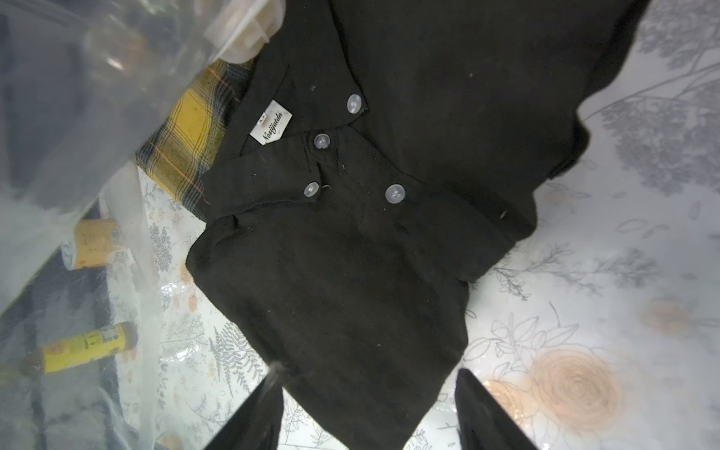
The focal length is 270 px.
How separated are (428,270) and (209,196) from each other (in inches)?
7.42

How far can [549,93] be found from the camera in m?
0.133

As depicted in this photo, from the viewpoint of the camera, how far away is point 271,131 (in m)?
0.216

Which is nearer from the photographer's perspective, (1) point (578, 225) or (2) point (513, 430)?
(2) point (513, 430)

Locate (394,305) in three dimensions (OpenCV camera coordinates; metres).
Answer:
(0.019, 0.042, 0.153)

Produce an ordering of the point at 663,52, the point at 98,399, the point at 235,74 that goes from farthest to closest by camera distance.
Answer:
the point at 98,399 > the point at 235,74 > the point at 663,52

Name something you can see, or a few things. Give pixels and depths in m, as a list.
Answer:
- black shirt (350, 257): 0.168 m

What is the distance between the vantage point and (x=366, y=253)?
0.550 ft

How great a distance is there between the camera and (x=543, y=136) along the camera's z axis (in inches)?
5.32

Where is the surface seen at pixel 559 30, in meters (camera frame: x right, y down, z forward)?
(0.095, -0.086, 0.129)

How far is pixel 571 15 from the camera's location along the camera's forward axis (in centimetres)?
12.7

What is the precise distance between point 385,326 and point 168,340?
15.18 inches

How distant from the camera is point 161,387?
406 mm

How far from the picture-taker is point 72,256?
41.9cm

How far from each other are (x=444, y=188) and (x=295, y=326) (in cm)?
11.5

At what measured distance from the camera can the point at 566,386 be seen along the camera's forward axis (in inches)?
5.55

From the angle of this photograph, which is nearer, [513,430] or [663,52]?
[513,430]

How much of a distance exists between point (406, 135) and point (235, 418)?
142 mm
